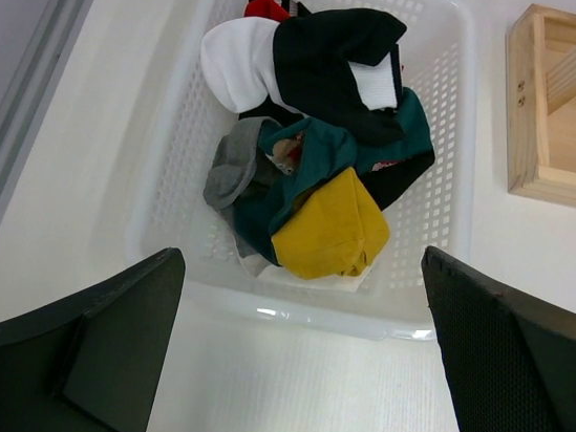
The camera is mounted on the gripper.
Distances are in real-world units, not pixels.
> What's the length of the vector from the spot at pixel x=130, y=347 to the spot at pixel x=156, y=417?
Approximately 297 millimeters.
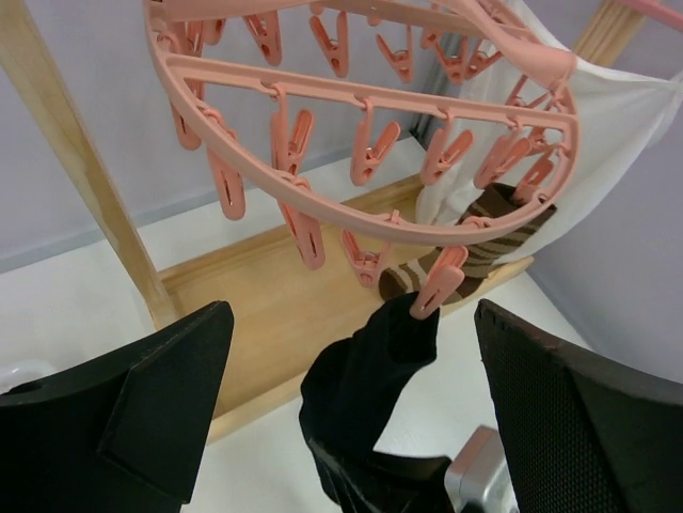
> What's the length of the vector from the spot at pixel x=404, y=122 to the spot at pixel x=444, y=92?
Approximately 99 millimeters.
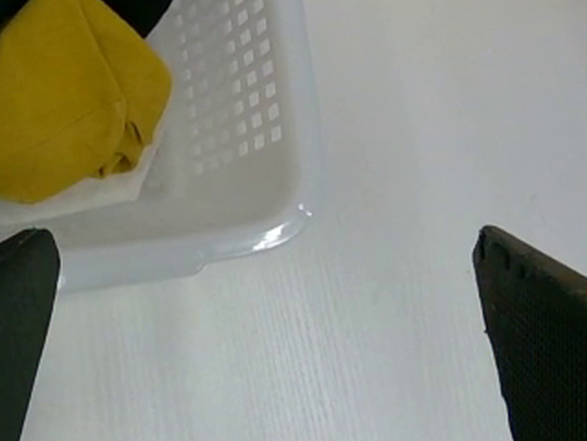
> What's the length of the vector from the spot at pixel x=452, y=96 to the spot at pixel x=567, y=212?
Approximately 113 millimeters.
